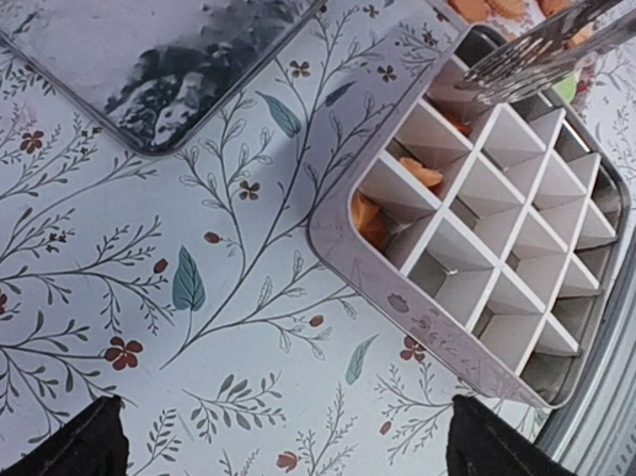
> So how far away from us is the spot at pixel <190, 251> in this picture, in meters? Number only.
0.210
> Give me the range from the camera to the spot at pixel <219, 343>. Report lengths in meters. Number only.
0.207
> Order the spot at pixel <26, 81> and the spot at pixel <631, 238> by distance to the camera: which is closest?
spot at pixel <26, 81>
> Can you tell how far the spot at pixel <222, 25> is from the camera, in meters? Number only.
0.233
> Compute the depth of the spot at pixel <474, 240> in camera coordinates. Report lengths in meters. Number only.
0.205
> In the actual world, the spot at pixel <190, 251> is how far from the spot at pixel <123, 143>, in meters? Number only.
0.070
